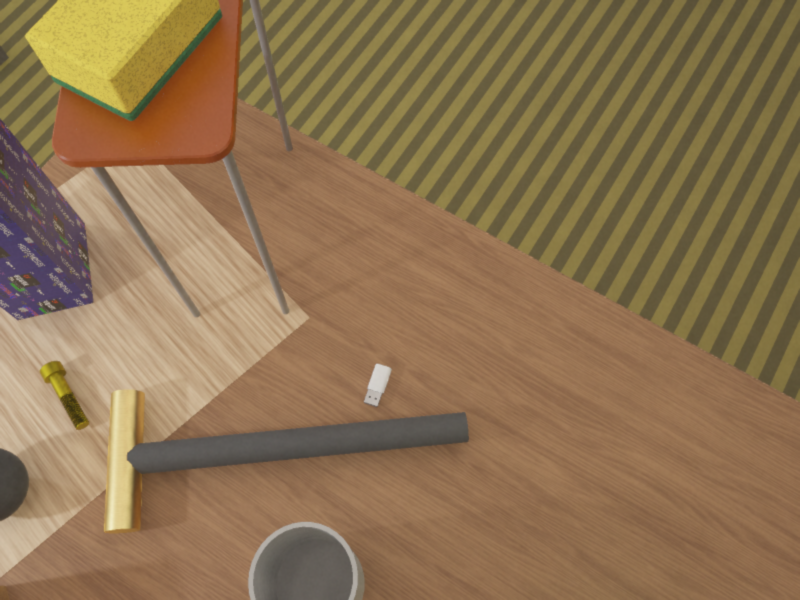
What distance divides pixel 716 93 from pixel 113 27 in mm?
1801

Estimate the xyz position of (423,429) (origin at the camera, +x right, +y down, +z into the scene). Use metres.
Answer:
(0.019, 0.104, 0.605)

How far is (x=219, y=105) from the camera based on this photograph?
1.378 feet

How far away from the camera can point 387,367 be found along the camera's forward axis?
64.4cm

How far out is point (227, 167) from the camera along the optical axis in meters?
0.45

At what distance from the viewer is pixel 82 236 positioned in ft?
2.25

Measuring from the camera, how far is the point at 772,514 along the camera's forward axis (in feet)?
1.98

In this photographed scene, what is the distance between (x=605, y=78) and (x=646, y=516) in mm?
1524

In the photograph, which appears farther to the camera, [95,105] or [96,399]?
[96,399]

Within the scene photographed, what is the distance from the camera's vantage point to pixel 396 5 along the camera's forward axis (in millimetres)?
1994

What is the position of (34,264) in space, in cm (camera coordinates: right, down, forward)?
(-28.7, -2.8, 59.2)

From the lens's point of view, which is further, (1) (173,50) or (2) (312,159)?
(2) (312,159)

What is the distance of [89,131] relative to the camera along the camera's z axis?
1.356ft

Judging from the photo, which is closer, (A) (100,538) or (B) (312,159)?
(A) (100,538)

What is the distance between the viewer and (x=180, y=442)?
1.979 ft

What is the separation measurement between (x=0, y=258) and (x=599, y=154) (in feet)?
4.93

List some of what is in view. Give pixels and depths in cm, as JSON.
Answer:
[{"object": "USB stick", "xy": [377, 385], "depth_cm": 63.8}, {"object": "hammer", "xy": [244, 449], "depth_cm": 59.9}]

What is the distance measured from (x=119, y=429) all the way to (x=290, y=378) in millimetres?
142
